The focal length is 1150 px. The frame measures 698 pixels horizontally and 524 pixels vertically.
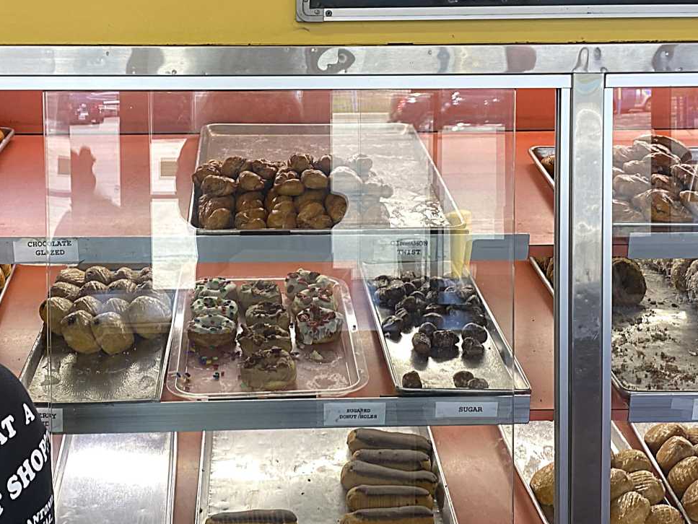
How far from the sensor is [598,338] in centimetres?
265

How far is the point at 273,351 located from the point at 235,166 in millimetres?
468

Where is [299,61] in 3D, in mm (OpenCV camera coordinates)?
(-108, -436, 2480)

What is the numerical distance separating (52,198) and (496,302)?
108 centimetres

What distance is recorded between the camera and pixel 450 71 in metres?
2.52

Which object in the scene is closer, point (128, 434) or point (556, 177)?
point (556, 177)

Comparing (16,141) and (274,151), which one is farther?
(16,141)

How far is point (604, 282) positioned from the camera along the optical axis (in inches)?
103

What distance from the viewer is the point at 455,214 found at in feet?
8.88

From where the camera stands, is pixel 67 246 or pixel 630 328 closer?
pixel 67 246

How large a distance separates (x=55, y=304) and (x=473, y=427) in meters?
1.16

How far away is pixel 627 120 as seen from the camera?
2649mm

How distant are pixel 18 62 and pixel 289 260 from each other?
744 mm

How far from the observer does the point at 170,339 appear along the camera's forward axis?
2.81 metres

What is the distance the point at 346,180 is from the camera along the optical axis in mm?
2704

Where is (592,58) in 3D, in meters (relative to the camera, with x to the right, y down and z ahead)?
(0.53, -0.45, 2.54)

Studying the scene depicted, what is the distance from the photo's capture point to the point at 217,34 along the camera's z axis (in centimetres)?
248

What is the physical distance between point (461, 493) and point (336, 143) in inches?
40.3

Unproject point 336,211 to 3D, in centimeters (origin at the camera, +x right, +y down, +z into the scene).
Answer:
(-3, -12, 269)

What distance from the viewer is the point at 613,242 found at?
106 inches

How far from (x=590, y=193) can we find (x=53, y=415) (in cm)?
130
